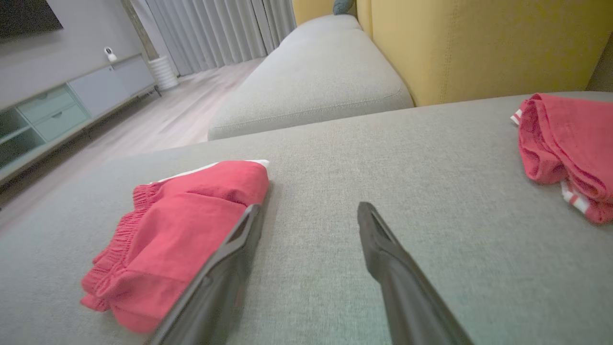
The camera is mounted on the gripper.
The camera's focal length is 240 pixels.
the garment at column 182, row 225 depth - 17.6 centimetres
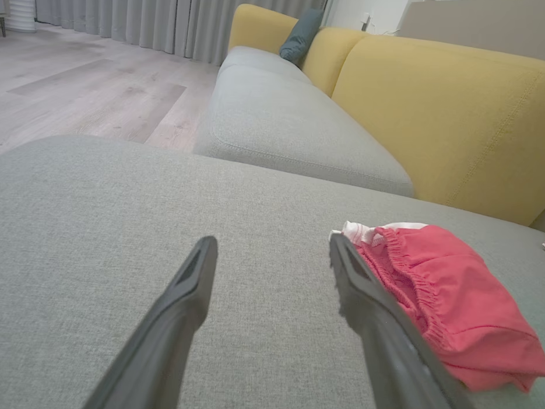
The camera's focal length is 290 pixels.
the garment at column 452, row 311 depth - 21.4 centimetres
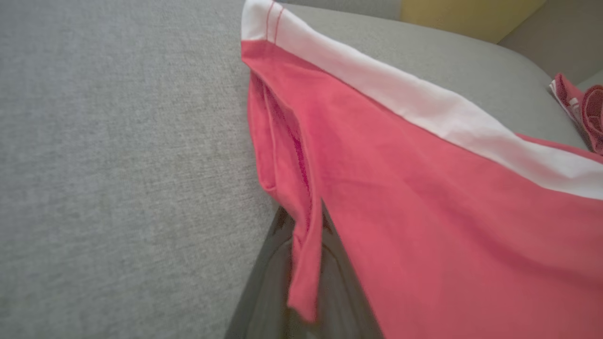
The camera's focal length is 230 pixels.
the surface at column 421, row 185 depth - 12.4 centimetres
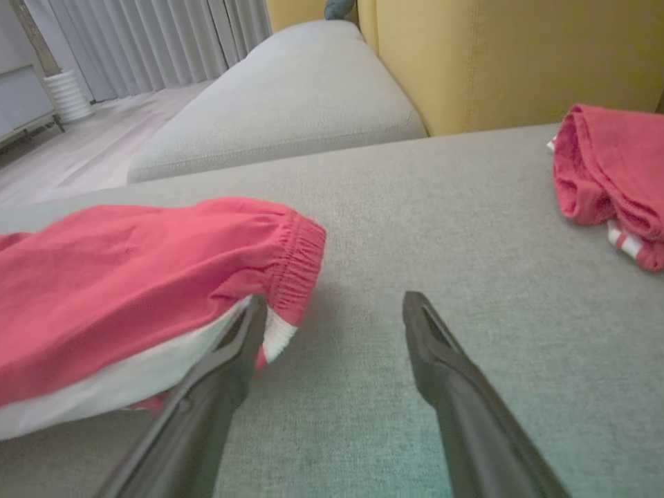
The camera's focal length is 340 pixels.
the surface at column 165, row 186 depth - 38.7 centimetres
